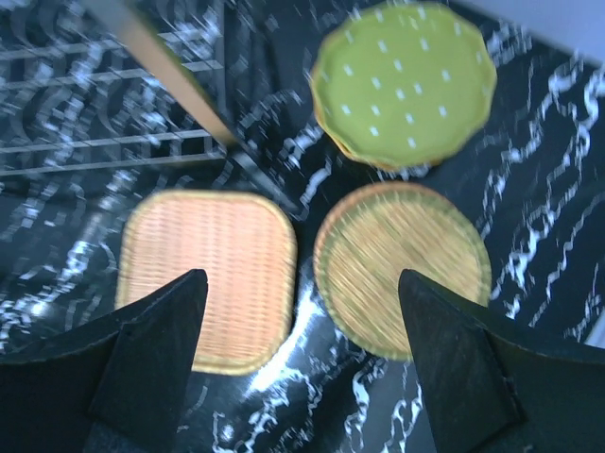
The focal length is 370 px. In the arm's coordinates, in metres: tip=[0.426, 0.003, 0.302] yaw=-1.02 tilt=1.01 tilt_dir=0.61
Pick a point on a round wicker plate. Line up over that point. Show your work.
Round wicker plate: at (388, 228)
Going straight down, the gripper lands at: (325, 279)
Error right in the image ~ 0.070 m
Error up in the image ~ 0.056 m
Image right, in the arm's axes = (cos(yaw), sin(yaw)) = (cos(-1.02), sin(-1.02)) = (0.523, -0.852)
Image up, in the arm's axes = (-sin(yaw), cos(yaw)) = (0.852, 0.523)
Move = error right * image right + error up * image up = 0.070 * (0.523, -0.852) + 0.056 * (0.852, 0.523) = (0.084, -0.030) m
New position = tip + move = (0.426, 0.003) + (0.084, -0.030) = (0.510, -0.027) m
Length of the move = sqrt(0.084**2 + (-0.030)**2) = 0.089 m
Lined up before moving (within 0.02 m)? 0.089 >= 0.02, so no
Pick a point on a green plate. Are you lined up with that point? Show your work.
Green plate: at (404, 75)
Going straight down, the gripper lands at: (325, 279)
Error right in the image ~ 0.093 m
Error up in the image ~ 0.232 m
Image right, in the arm's axes = (cos(yaw), sin(yaw)) = (cos(-1.02), sin(-1.02)) = (0.523, -0.852)
Image up, in the arm's axes = (-sin(yaw), cos(yaw)) = (0.852, 0.523)
Move = error right * image right + error up * image up = 0.093 * (0.523, -0.852) + 0.232 * (0.852, 0.523) = (0.246, 0.042) m
New position = tip + move = (0.426, 0.003) + (0.246, 0.042) = (0.672, 0.045) m
Length of the move = sqrt(0.246**2 + 0.042**2) = 0.250 m
Lined up (within 0.02 m)? 0.250 >= 0.02, so no
